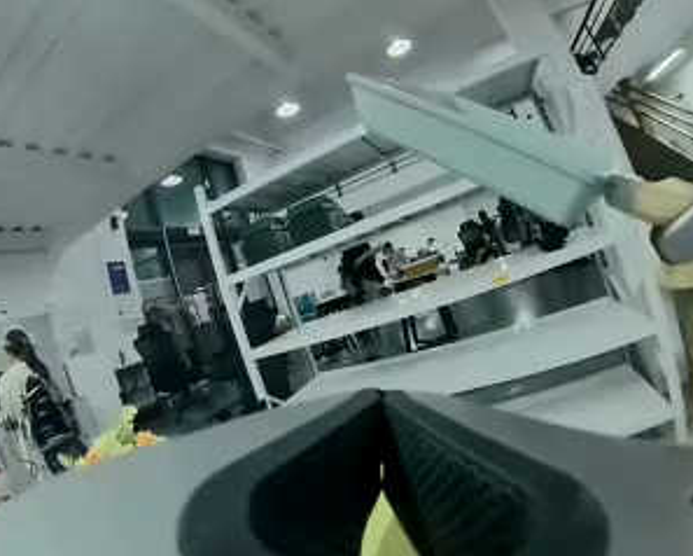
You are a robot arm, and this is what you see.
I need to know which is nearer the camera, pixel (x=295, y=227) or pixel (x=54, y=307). Pixel (x=295, y=227) is nearer the lens.
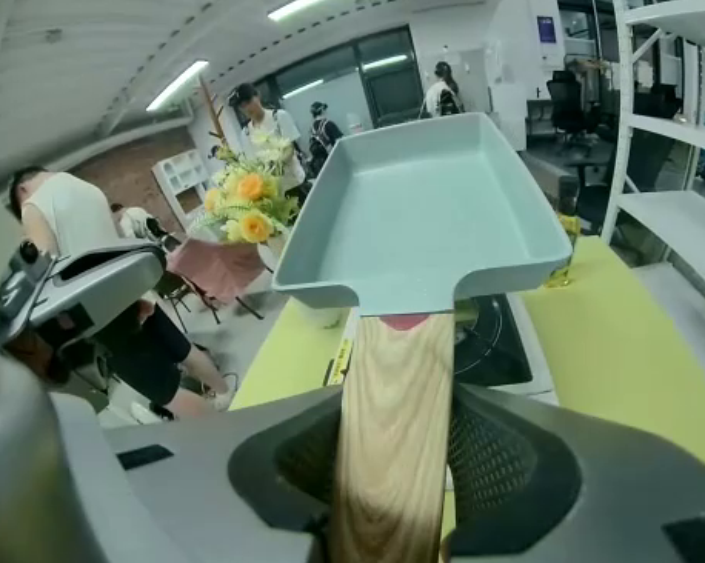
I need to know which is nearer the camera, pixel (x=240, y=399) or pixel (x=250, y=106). Pixel (x=240, y=399) is nearer the lens.
